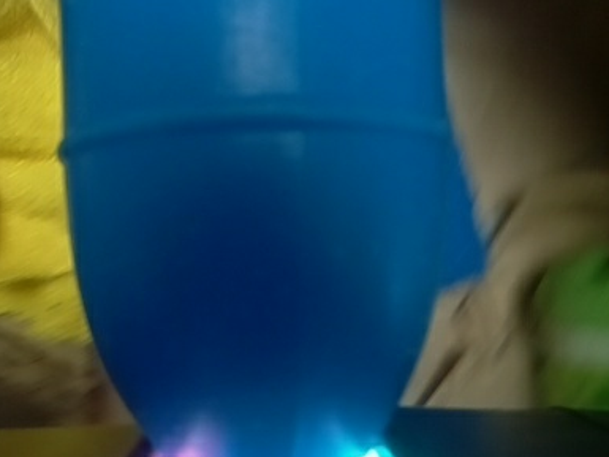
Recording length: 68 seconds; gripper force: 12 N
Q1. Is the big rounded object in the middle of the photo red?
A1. No, the big rounded object in the middle is blue.

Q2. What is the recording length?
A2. 68 seconds

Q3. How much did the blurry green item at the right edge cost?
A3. Can't tell from a photo.

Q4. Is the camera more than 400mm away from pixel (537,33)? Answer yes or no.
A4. no

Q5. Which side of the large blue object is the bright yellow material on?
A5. The bright yellow material is to the left of the large blue object.

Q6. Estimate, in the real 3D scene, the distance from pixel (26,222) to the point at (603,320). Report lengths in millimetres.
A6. 157mm

